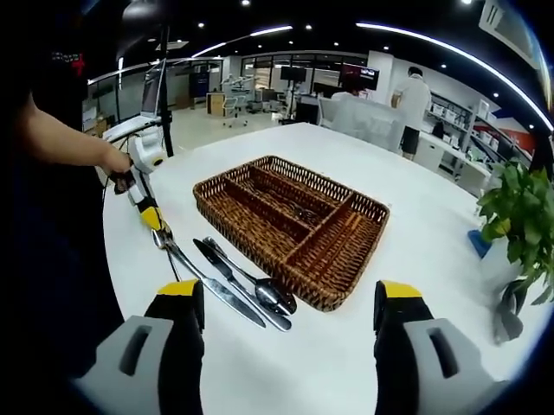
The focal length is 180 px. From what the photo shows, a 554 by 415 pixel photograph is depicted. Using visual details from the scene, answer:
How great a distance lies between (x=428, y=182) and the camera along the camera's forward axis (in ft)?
2.122

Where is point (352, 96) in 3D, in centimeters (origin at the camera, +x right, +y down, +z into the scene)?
(43.1, -69.1, 100.4)

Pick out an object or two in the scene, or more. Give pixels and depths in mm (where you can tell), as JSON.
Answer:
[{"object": "brown wicker cutlery basket", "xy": [326, 278], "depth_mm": 266}, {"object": "standing person", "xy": [417, 95], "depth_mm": 1534}, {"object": "potted plant", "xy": [518, 217]}, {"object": "knife", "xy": [224, 268], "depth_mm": 271}]

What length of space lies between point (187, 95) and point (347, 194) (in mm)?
6695

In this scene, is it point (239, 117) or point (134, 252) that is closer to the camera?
point (134, 252)

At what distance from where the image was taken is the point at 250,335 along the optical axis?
191mm

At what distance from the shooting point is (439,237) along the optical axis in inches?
14.74

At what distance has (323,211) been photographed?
367mm

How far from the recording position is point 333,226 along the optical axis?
14.10 inches

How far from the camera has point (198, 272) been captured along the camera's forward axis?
0.257 metres

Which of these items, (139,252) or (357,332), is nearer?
(357,332)

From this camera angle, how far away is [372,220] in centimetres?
38.4

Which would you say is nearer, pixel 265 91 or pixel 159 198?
pixel 159 198

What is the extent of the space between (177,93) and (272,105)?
3328 mm

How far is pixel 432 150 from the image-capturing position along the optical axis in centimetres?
197.6

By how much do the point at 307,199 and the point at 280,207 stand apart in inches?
2.40

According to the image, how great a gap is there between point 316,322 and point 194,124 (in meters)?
4.738

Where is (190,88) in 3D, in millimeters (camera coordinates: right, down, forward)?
(-3276, -3854, 4726)
